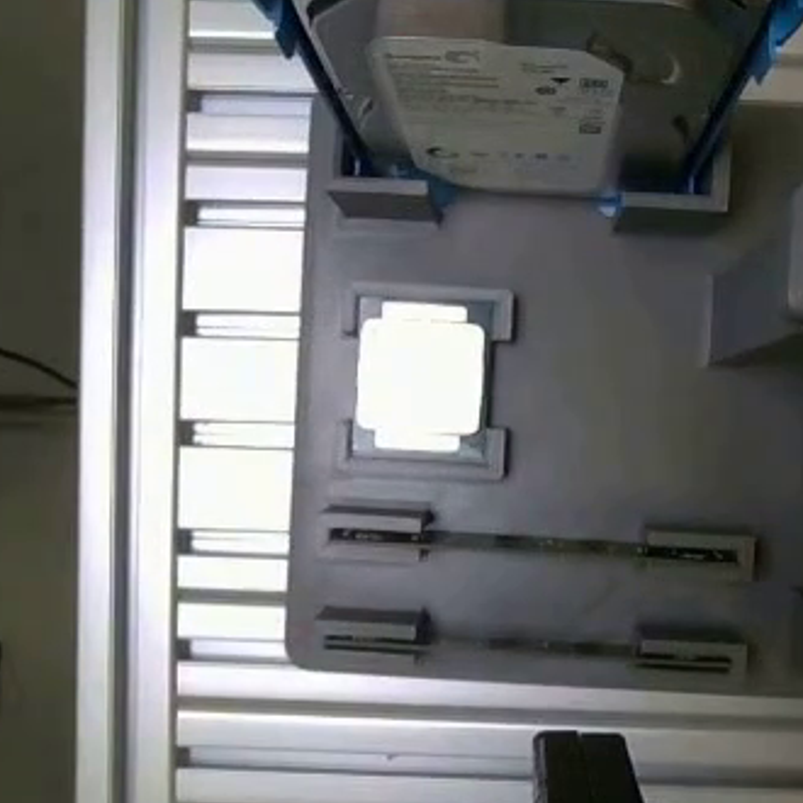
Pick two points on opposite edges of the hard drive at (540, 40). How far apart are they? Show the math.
True size: about 11.1 cm
Edge pixels: (281, 40), (784, 40)
Apparent size = 784 - 281 = 503 px
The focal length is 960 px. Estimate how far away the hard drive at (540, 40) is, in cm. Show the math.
Distance = focal length * true size / apparent size = 960 * 11.1 / 503 = 21.2 cm
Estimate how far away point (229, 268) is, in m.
0.345
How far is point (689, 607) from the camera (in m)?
0.336
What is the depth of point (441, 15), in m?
0.200
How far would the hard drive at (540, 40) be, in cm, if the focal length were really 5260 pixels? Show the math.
Distance = focal length * true size / apparent size = 5260 * 11.1 / 503 = 116.1 cm
